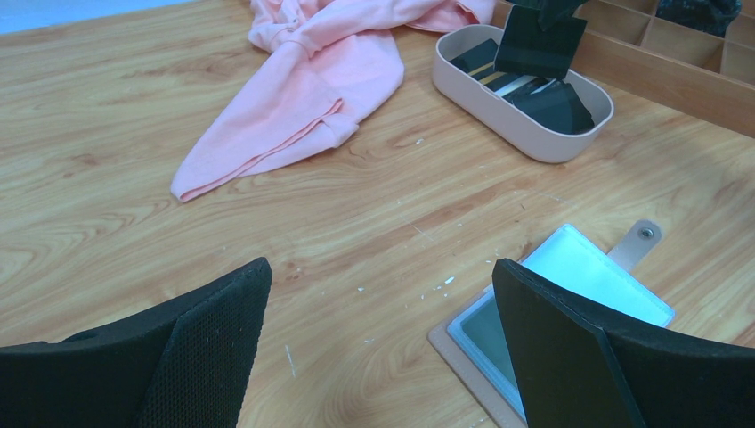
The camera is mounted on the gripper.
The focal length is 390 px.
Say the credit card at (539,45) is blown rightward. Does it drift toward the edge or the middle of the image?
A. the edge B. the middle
A
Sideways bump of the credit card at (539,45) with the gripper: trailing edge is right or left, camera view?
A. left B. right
A
